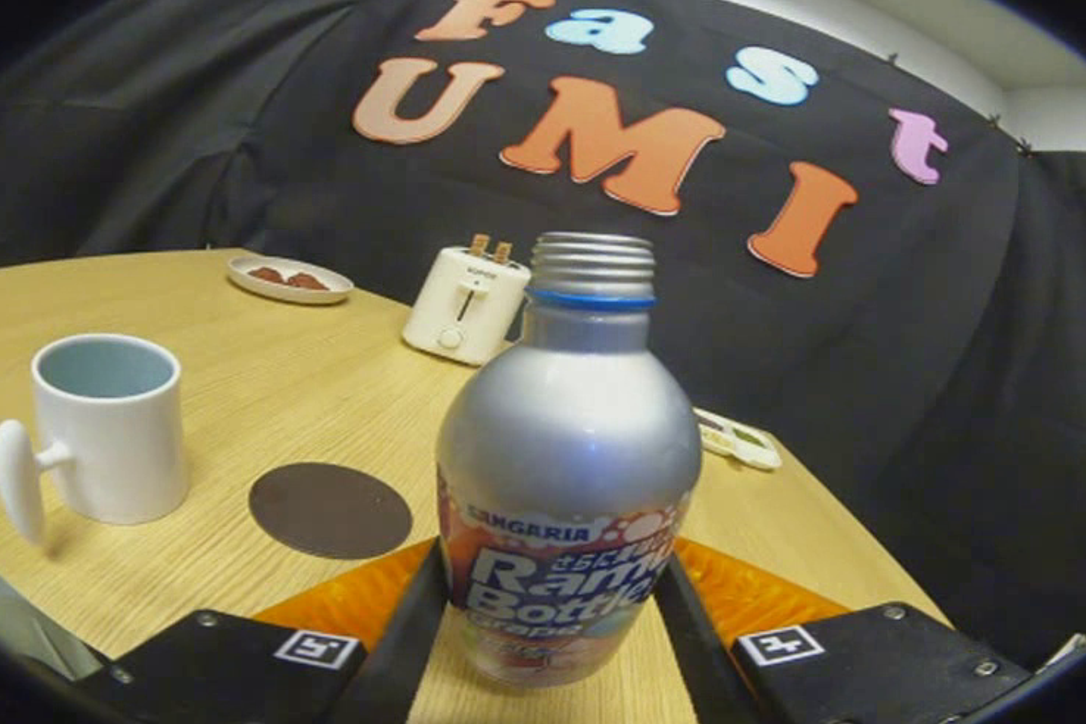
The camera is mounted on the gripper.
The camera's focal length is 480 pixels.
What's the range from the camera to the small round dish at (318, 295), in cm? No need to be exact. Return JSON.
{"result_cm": 63}
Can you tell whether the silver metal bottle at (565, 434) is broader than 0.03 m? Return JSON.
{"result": true}
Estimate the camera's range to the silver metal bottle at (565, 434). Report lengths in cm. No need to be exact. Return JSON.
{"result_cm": 10}
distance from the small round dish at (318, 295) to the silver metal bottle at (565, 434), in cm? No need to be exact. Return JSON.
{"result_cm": 64}
